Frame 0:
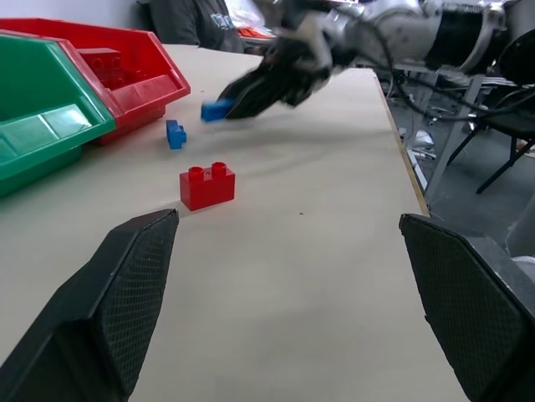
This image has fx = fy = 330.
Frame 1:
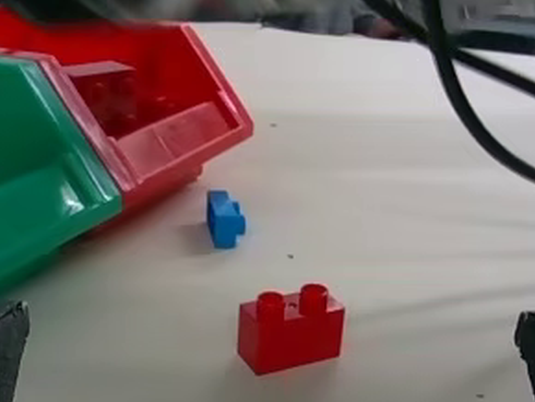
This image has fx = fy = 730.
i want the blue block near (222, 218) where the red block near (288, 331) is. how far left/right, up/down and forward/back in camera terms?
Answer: right 2.2 cm, down 4.5 cm, back 8.3 cm
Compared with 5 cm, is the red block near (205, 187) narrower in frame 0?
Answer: yep
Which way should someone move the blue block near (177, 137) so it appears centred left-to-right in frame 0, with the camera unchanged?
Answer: right
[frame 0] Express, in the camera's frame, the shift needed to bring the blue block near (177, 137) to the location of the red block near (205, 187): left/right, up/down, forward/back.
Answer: right 3.8 cm, down 4.7 cm, back 7.5 cm
